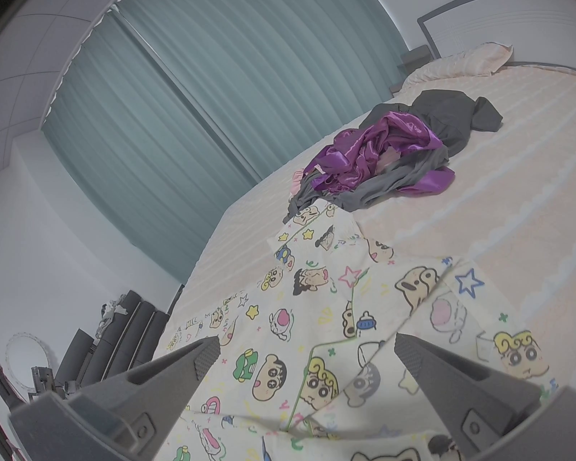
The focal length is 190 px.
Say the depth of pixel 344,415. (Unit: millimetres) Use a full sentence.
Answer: The range from the camera to pixel 344,415 is 106 millimetres.
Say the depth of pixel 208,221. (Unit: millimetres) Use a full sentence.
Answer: The range from the camera to pixel 208,221 is 1788 millimetres.
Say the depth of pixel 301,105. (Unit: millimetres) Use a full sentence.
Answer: The range from the camera to pixel 301,105 is 1312 millimetres.
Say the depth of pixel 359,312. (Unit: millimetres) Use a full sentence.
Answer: The range from the camera to pixel 359,312 is 158 millimetres.
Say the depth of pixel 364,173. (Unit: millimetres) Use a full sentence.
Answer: The range from the camera to pixel 364,173 is 289 millimetres.
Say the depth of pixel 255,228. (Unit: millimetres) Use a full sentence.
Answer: The range from the camera to pixel 255,228 is 600 millimetres.
